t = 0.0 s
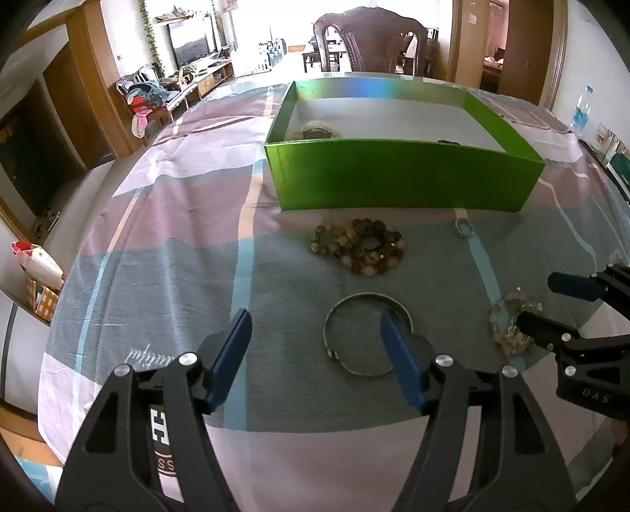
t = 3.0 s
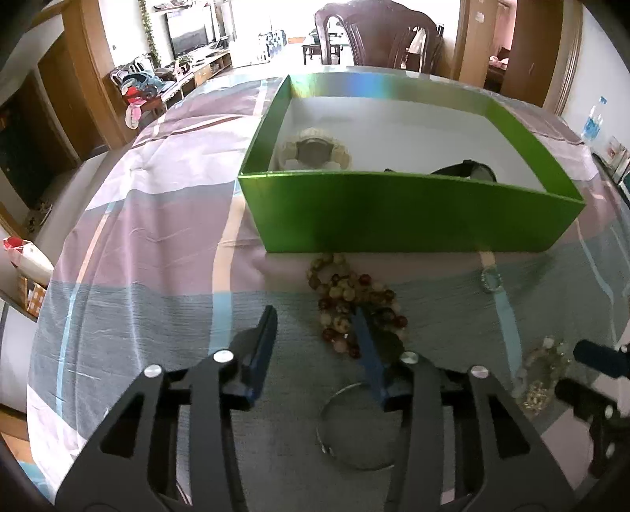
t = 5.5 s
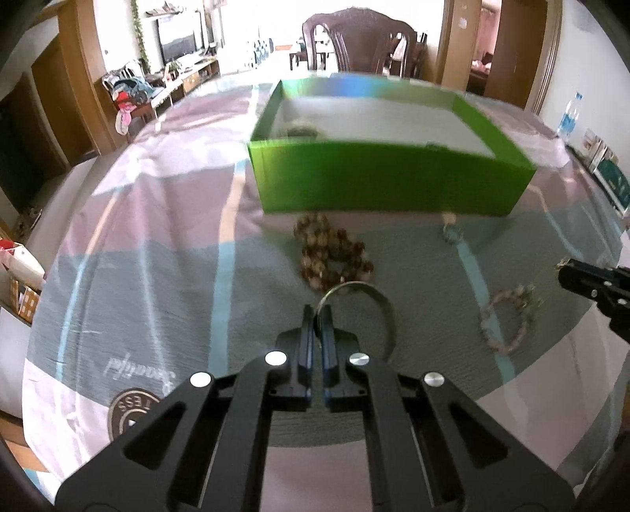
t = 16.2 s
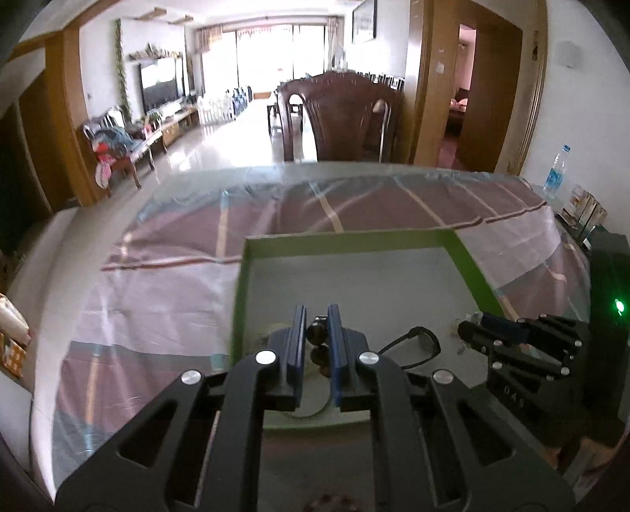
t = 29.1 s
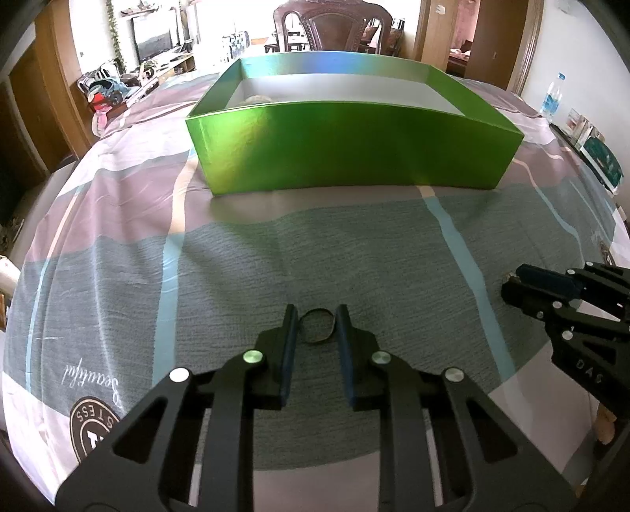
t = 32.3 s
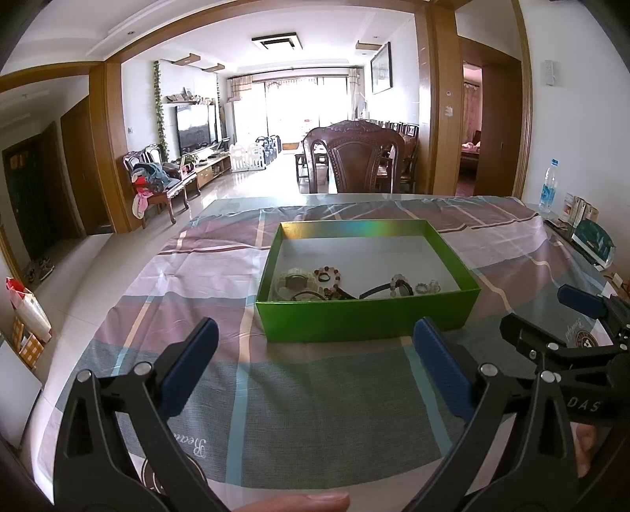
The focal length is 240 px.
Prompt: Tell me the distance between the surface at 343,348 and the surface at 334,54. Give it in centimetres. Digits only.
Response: 556.4

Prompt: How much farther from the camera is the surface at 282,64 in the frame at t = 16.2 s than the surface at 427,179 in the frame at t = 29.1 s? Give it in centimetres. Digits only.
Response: 402.5

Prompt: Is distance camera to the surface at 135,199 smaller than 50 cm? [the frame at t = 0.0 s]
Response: Yes

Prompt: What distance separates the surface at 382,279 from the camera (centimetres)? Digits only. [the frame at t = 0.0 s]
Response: 17.9

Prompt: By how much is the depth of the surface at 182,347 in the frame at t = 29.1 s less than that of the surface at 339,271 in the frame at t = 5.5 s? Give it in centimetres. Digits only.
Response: 6.5

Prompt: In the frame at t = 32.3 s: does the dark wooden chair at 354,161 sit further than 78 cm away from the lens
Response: Yes

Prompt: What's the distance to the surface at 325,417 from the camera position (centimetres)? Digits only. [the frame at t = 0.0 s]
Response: 12.4

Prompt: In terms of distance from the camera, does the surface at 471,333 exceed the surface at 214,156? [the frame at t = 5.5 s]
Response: No

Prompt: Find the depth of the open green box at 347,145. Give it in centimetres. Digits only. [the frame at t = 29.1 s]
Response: 15.5

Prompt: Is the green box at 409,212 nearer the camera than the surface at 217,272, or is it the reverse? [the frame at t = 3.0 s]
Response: green box at 409,212

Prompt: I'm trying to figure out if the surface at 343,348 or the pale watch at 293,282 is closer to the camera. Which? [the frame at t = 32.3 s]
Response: surface at 343,348

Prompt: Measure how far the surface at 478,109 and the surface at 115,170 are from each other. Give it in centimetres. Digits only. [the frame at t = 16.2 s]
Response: 458.0

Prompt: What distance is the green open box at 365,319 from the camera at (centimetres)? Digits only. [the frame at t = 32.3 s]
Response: 26.7

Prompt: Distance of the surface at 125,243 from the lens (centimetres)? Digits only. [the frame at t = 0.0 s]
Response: 22.9

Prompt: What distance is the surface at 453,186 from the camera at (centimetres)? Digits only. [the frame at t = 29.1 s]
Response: 19.4

